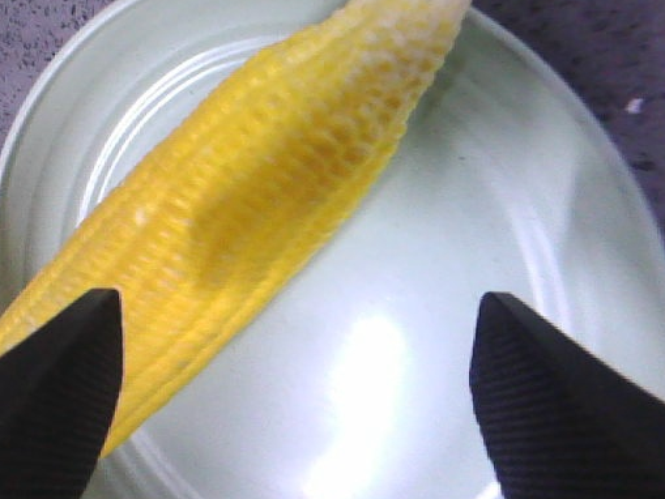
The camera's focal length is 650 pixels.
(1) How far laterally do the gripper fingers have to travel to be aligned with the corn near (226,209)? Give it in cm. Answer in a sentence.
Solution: The TCP must translate sideways to align with the corn near (226,209), by 1.5 centimeters to the left.
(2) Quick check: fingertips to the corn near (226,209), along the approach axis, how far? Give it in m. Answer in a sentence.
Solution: The forward distance from the fingertips along the approach axis to the corn near (226,209) is 0.019 meters.
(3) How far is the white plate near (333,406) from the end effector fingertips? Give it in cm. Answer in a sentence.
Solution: Right now, the white plate near (333,406) is 6.2 centimeters from the gripper tips.
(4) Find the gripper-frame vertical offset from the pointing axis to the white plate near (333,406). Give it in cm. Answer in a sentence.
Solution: The up/down offset of the white plate near (333,406) from the tool axis, in the end effector's frame, is 4.9 centimeters down.
